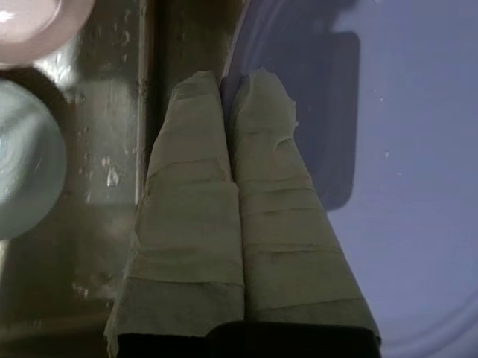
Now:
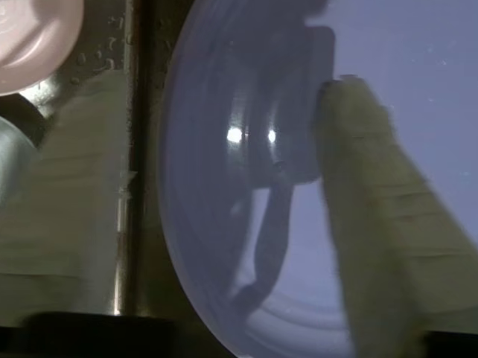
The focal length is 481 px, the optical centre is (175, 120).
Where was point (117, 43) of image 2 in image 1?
[132, 15]
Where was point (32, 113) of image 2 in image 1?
[47, 83]
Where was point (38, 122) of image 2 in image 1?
[53, 92]
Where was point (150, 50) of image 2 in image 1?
[165, 22]
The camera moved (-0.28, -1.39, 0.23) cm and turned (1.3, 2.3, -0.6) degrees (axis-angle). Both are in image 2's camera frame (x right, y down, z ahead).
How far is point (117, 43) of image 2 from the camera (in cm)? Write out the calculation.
In image 1: (132, 15)
Lens distortion: small
Without the rotation = (132, 15) rotated by (-1.3, -2.3, 0.6) degrees = (114, 25)
Parallax in y = 25 − 43 = -18 px
Pixels from centre = 25 − 120 = -95 px
Depth = (focal length × move down − pixels from centre × move ahead) ÷ parallax = (481 × (-1.39) − (-95) × 0.23) ÷ (-18) = (-668.59 − (-21.85)) ÷ (-18) = -646.74 ÷ (-18) = 35.9 cm
